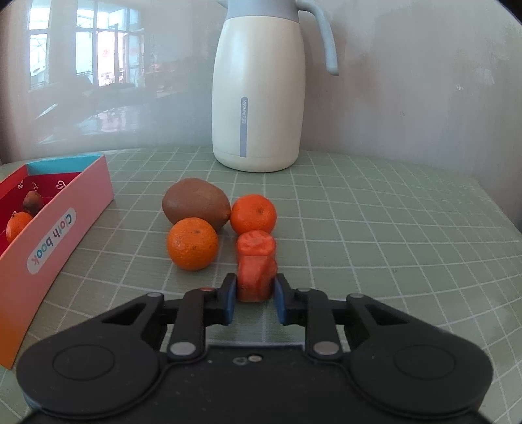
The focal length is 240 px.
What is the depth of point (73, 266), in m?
0.168
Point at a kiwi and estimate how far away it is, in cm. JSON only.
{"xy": [196, 198], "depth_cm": 19.0}
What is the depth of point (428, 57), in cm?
29.2
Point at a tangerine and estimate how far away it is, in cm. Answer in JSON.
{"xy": [192, 242], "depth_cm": 16.1}
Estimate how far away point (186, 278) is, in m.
0.173
